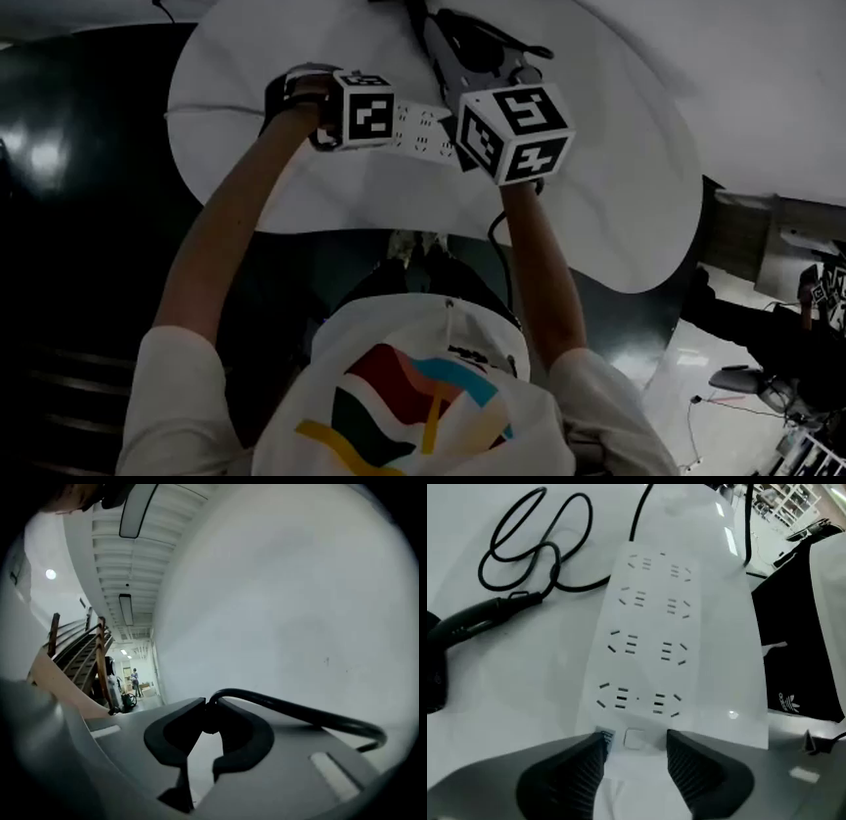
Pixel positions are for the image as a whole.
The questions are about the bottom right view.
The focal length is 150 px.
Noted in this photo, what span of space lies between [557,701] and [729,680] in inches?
7.43

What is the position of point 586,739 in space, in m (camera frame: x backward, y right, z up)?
(-0.080, -0.031, -0.054)

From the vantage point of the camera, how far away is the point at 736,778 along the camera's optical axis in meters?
0.035

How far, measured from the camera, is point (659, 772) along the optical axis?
0.316 feet

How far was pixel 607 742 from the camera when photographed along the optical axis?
0.098 metres

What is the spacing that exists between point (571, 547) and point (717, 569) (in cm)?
21.5

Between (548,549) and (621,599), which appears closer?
(621,599)

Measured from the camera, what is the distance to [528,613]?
0.458 feet

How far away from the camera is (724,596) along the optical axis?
0.183 m

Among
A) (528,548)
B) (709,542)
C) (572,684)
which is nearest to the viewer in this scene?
(572,684)

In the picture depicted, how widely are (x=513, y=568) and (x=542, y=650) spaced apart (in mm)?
131

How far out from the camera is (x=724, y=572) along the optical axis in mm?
197

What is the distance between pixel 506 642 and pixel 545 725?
0.097m

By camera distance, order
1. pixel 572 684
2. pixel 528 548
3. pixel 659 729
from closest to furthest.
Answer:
pixel 659 729 → pixel 572 684 → pixel 528 548

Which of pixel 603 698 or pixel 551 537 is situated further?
pixel 551 537

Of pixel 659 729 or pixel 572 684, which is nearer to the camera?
pixel 659 729

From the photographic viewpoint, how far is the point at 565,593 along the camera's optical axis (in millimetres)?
151

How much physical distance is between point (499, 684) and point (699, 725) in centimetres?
21.8

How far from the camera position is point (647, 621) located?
0.119 meters

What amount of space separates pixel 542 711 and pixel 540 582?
0.477ft

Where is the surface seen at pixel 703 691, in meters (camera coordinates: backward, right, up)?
(-0.149, 0.073, -0.043)

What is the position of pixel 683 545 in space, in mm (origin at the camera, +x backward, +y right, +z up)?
(-199, 74, 168)

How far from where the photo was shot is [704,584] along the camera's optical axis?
18.2cm
